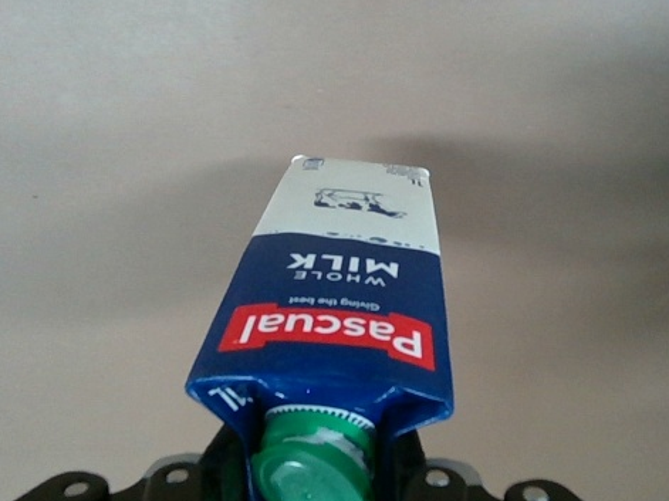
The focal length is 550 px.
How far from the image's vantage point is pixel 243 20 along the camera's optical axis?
38.2cm

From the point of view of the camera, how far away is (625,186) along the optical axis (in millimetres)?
406

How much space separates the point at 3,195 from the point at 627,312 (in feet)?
1.69

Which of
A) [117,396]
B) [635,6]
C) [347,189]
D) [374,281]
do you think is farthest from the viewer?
[117,396]

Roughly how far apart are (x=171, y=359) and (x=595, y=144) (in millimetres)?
392

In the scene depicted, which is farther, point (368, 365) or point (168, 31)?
point (168, 31)

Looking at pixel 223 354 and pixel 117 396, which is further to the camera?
pixel 117 396

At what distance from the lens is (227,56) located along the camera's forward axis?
1.284ft

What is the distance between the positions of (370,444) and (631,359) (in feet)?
1.36

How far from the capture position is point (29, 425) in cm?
53.4

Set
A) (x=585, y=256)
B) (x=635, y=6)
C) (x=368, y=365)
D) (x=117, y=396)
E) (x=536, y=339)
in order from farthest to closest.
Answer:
(x=117, y=396) > (x=536, y=339) > (x=585, y=256) > (x=635, y=6) > (x=368, y=365)

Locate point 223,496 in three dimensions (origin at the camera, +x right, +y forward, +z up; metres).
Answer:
(-0.025, 0.127, -0.056)

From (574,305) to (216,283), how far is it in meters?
0.30

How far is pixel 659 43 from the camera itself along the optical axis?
36.7cm

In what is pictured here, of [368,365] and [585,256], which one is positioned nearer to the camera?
[368,365]

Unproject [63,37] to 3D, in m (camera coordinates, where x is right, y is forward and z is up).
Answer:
(-0.193, 0.395, 0.152)

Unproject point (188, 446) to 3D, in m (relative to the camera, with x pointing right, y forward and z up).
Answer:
(-0.139, 0.531, -0.187)

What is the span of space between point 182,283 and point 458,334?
0.772ft

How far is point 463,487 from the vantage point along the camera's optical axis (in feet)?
0.38

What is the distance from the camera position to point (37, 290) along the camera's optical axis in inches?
18.71

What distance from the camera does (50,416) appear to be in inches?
20.80

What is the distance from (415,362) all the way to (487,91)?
0.30m

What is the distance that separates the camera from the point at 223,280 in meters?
0.46
